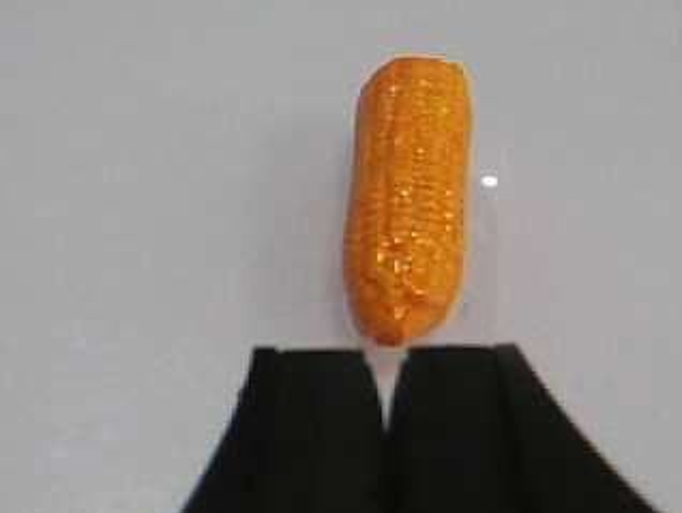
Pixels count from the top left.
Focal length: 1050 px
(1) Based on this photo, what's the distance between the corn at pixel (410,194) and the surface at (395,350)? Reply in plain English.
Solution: That's roughly 50 mm.
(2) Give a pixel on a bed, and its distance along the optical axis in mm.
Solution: I'd need a view that shows the bed, and this one doesn't.
